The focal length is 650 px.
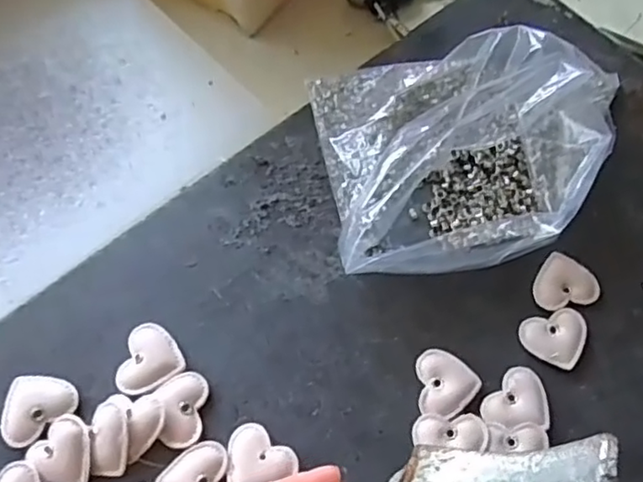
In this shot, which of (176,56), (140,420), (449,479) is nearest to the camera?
(449,479)

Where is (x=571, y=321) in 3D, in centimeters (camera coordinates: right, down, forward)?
(12.8, 4.1, 32.0)

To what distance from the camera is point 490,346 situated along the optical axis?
319 millimetres

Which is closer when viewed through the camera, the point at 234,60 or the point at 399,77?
the point at 399,77

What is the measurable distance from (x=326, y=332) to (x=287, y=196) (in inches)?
3.21

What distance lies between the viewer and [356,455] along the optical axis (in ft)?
0.985

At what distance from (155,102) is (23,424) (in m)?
0.192

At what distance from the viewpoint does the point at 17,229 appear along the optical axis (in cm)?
36.4

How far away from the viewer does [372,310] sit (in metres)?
0.333

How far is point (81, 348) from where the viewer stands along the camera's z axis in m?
0.329

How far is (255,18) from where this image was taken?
0.442 meters

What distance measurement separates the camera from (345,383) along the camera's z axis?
31.7cm

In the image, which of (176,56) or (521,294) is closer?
(521,294)

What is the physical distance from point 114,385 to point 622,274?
10.35 inches

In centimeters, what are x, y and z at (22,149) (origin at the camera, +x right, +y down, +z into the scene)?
(-16.5, -5.1, 38.7)

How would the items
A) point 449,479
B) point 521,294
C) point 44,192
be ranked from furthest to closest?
point 44,192 → point 521,294 → point 449,479

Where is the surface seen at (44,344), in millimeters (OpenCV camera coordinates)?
(-133, 51, 331)

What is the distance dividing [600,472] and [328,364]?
17.9 centimetres

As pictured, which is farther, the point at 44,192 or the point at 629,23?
the point at 629,23

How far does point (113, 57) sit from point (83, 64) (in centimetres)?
1.7

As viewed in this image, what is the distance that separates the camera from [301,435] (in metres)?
0.305

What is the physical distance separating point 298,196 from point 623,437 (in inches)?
8.22

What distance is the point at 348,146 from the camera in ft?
1.190
